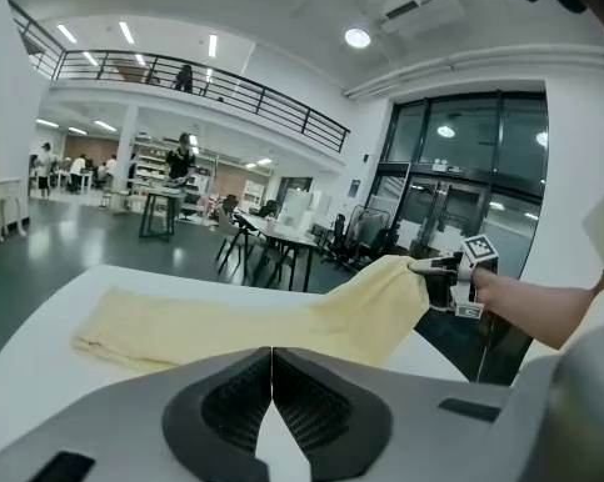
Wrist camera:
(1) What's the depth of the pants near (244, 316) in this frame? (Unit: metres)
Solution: 0.460m
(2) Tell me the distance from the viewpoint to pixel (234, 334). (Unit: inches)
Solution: 15.0in
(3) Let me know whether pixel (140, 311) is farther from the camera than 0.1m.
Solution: Yes
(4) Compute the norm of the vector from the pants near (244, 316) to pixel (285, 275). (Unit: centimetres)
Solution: 250.1cm
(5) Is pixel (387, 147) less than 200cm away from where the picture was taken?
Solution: No
